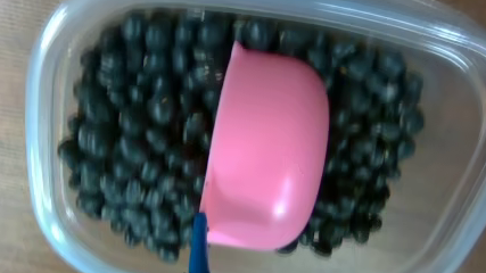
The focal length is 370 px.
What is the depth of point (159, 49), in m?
0.122
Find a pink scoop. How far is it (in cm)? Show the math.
Position in the image: (271, 122)
Opposite edges: (251, 248), (284, 57)
Size in pixels = sqrt((284 - 251)^2 + (248 - 57)^2) = 194 px
True size ≈ 6.8 cm
Depth = focal length * true size / size in pixels = 370 * 6.8 / 194 = 13.0 cm
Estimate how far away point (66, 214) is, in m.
0.137
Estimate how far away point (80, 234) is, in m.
0.140
